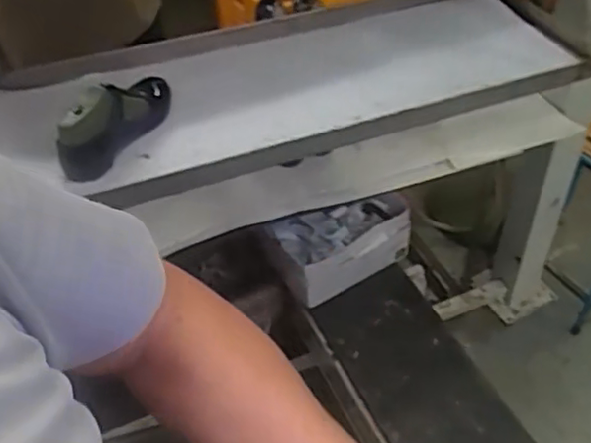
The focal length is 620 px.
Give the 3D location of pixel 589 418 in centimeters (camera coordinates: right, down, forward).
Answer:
(76.6, 51.4, 154.3)

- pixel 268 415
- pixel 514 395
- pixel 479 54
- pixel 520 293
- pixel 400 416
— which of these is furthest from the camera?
pixel 520 293

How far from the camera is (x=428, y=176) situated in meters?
1.22

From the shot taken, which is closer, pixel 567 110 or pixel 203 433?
pixel 203 433

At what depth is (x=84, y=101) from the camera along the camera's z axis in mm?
723

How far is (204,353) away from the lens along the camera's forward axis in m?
0.41

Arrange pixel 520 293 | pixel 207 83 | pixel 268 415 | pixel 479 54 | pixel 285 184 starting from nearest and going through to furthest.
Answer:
1. pixel 268 415
2. pixel 479 54
3. pixel 207 83
4. pixel 285 184
5. pixel 520 293

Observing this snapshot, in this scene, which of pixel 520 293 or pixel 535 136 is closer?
pixel 535 136

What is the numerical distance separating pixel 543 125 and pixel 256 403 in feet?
3.64

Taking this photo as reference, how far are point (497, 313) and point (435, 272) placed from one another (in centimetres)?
23.8

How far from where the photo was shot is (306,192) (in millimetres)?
1127

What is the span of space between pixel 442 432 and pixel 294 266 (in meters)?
0.46

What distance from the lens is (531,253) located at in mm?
1734

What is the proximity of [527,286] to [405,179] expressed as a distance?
31.86 inches

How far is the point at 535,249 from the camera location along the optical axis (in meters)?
1.72

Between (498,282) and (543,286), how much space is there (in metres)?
0.21

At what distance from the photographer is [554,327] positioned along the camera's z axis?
181.9cm

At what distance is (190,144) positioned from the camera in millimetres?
780

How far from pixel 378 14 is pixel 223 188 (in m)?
0.39

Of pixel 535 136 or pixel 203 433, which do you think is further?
pixel 535 136

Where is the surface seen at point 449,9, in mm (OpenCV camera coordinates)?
(263, -358, 1042)

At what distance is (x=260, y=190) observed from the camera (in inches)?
43.15

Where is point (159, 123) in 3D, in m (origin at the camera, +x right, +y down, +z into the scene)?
(-0.168, -0.123, 0.800)
